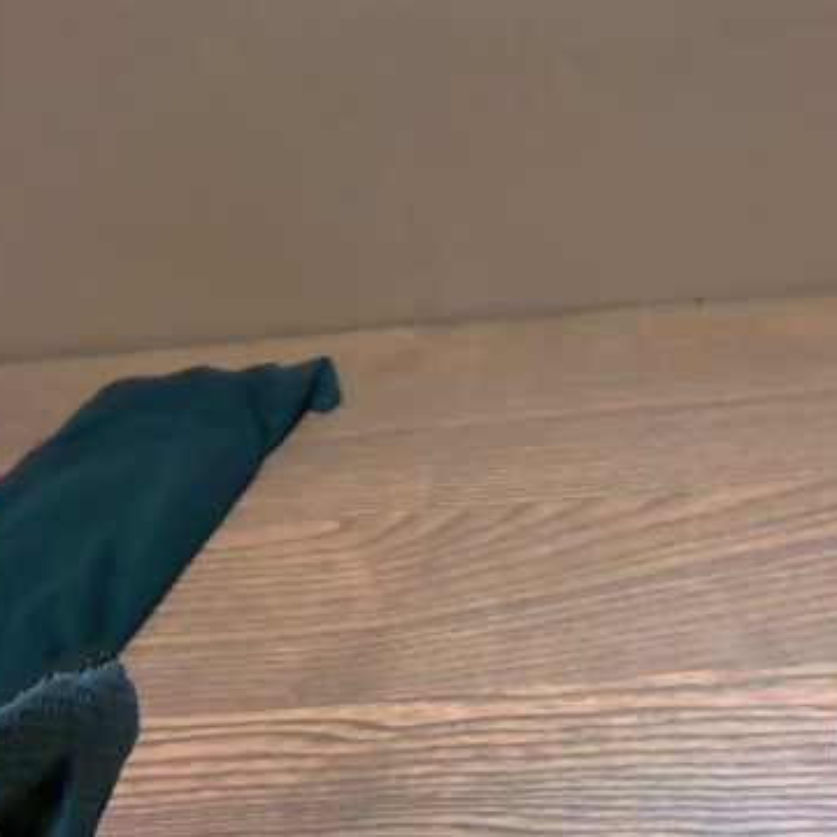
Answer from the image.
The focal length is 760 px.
Are my finger tips less than 100 millimetres off from the black cloth @ (19, 580)? No.
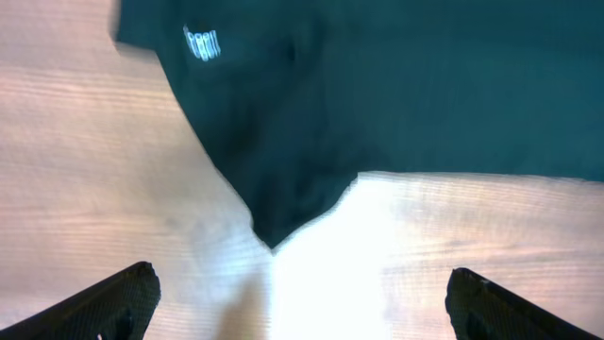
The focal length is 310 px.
Are my finger tips less than 100 millimetres off from the garment @ (332, 89)? No.
